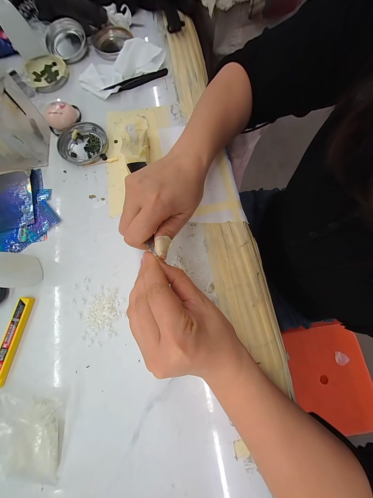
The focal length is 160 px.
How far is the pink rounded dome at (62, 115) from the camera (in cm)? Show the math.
Edges: (43, 115), (80, 115)
True size ≈ 6.1 cm
Size in pixels = 80 − 43 = 37 px
Depth = focal length × true size / size in pixels = 160 × 6.1 / 37 = 26.4 cm
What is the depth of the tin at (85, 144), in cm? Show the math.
Edges: (56, 143), (108, 143)
True size ≈ 8.6 cm
Size in pixels = 108 − 56 = 52 px
Depth = focal length × true size / size in pixels = 160 × 8.6 / 52 = 26.5 cm
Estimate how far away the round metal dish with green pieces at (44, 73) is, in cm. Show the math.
Edges: (25, 73), (69, 73)
True size ≈ 8.3 cm
Size in pixels = 69 − 25 = 44 px
Depth = focal length × true size / size in pixels = 160 × 8.3 / 44 = 30.2 cm
